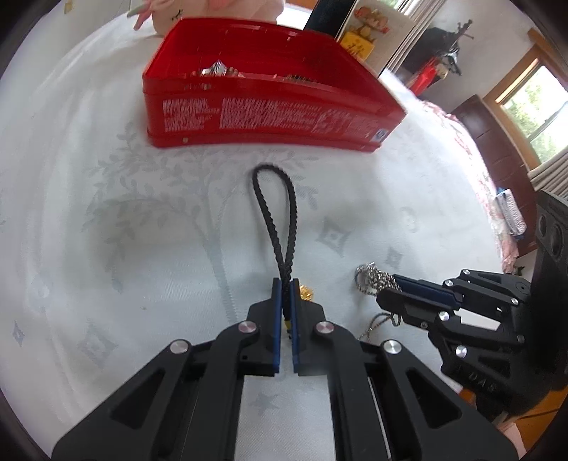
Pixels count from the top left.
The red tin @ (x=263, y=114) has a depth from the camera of 15.3 cm.
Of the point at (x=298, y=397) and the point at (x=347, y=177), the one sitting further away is the point at (x=347, y=177).
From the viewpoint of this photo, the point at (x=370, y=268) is 15.6 cm away.
